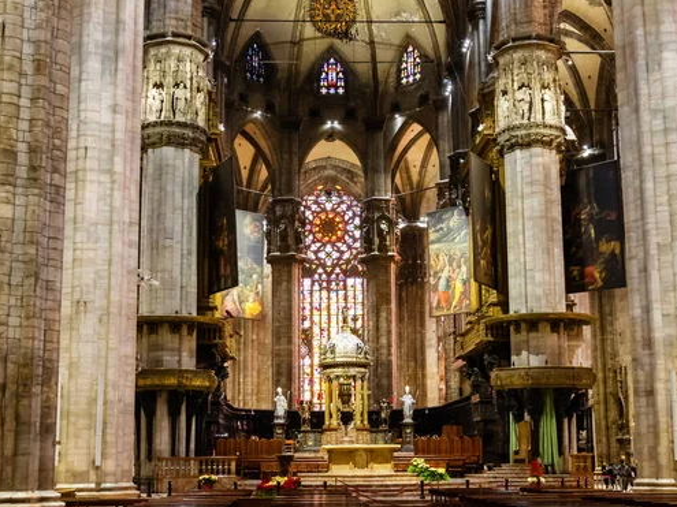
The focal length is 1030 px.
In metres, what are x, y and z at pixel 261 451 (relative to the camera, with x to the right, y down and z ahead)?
(-3.07, 7.94, 41.26)

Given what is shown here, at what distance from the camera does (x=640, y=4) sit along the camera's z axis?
23.4 m

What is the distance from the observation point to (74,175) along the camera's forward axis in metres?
21.4

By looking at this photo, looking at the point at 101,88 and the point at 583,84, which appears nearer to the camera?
the point at 101,88

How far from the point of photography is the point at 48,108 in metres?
15.0

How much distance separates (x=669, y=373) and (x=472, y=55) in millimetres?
24133

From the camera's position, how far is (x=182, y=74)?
34.5 metres

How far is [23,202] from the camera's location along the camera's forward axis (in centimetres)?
1438

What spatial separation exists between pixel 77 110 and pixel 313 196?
41862 mm

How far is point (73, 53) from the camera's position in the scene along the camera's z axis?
21787mm

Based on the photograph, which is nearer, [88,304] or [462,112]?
[88,304]

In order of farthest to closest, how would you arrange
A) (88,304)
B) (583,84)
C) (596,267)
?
(583,84) → (596,267) → (88,304)

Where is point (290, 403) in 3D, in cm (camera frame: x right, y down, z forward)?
(-239, 751, 5141)

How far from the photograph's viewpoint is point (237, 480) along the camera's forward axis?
31.0 meters

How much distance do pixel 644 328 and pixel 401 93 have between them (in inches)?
1409

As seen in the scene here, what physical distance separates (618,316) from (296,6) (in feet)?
78.7

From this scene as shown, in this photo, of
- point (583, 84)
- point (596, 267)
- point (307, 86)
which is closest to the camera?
point (596, 267)

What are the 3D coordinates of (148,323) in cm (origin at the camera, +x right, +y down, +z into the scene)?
(-600, 220, 3261)

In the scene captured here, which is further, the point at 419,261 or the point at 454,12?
the point at 419,261

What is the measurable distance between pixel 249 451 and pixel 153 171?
42.0 ft

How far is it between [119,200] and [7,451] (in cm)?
895

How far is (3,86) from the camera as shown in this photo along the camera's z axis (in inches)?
576

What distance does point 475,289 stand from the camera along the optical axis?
39.5 meters
